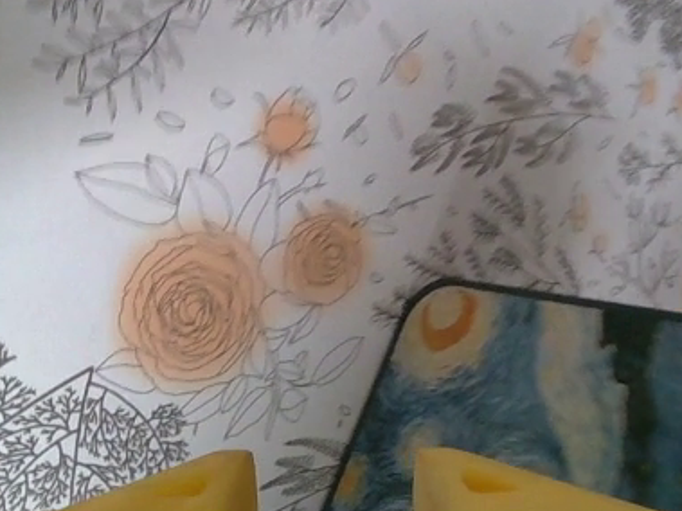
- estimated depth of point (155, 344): 17 cm.
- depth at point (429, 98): 22 cm.
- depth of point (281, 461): 20 cm.
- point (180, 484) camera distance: 8 cm.
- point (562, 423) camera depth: 16 cm.
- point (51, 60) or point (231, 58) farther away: Point (231, 58).
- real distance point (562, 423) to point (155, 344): 10 cm.
